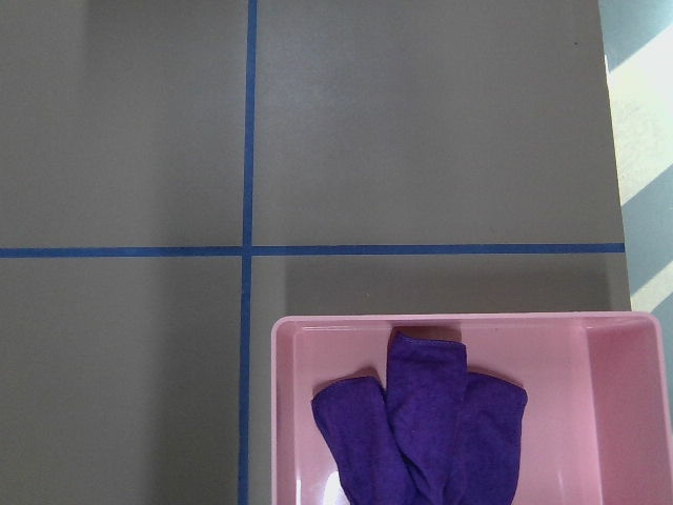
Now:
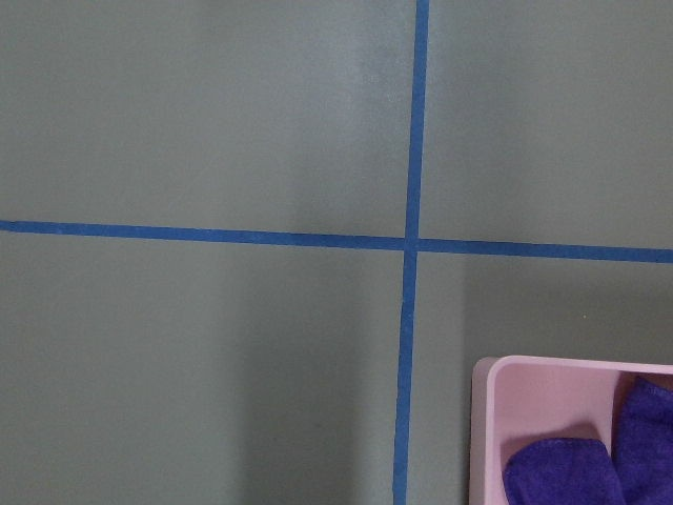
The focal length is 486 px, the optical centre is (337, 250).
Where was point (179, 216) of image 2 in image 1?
[69, 238]
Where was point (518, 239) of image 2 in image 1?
[322, 243]
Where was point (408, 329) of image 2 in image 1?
[246, 312]
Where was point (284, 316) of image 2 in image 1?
[154, 309]
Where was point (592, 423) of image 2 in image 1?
[373, 367]
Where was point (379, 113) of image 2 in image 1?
[220, 156]
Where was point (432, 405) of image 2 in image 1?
[265, 365]
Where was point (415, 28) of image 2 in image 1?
[246, 94]
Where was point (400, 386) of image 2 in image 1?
[241, 354]
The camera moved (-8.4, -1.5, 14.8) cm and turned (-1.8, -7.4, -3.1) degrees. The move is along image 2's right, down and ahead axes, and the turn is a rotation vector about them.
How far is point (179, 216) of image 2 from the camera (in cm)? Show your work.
In image 1: (69, 238)
Lens distortion: small
With the camera's turn undone = (69, 238) rotated by (1.8, 7.4, 3.1) degrees = (147, 212)
Disparity in x = 147 - 179 = -32 px
Pixels from centre = 147 - 337 = -190 px
Depth = (focal length · move right - pixels from centre · move ahead) / disparity = (486 · (-8.4) - (-190) · 14.8) / (-32) = (-4082.4 - (-2812)) / (-32) = -1270.4 / (-32) = 39.7 cm
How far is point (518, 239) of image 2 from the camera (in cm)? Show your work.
In image 1: (322, 243)
Lens distortion: small
With the camera's turn undone = (322, 243) rotated by (1.8, 7.4, 3.1) degrees = (386, 229)
Disparity in x = 386 - 518 = -132 px
Pixels from centre = 386 - 337 = 49 px
Depth = (focal length · move right - pixels from centre · move ahead) / disparity = (486 · (-8.4) - 49 · 14.8) / (-132) = (-4082.4 - 725.2) / (-132) = -4807.6 / (-132) = 36.4 cm
